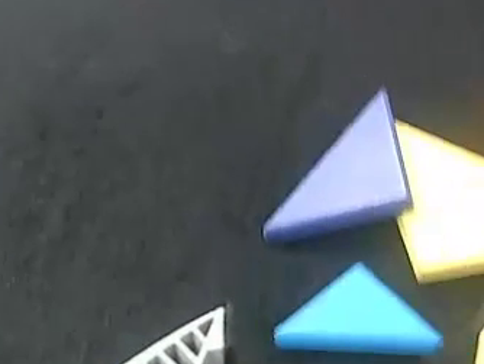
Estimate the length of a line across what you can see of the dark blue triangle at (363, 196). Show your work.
Real span: about 3.1 cm
Opposite edges: (319, 158), (389, 219)
Span in the image = sqrt((389 - 319)^2 + (219 - 158)^2) = 93 px
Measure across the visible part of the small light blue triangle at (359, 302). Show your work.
Real span: about 2.6 cm
Opposite edges: (357, 351), (361, 264)
Span in the image = sqrt((361 - 357)^2 + (351 - 264)^2) = 87 px
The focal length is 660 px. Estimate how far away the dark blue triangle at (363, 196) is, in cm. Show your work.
Distance from the camera = focal length * real span / span in the image = 660 * 3.1 / 93 = 22.0 cm
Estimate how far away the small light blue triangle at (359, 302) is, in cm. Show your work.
Distance from the camera = focal length * real span / span in the image = 660 * 2.6 / 87 = 19.7 cm
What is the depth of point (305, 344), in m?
0.192
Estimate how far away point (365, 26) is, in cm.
27.4
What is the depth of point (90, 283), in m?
0.214
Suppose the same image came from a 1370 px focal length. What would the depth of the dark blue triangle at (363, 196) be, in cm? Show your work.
Distance from the camera = focal length * real span / span in the image = 1370 * 3.1 / 93 = 45.7 cm
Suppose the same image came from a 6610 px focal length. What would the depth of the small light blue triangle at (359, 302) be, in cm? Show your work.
Distance from the camera = focal length * real span / span in the image = 6610 * 2.6 / 87 = 197.5 cm
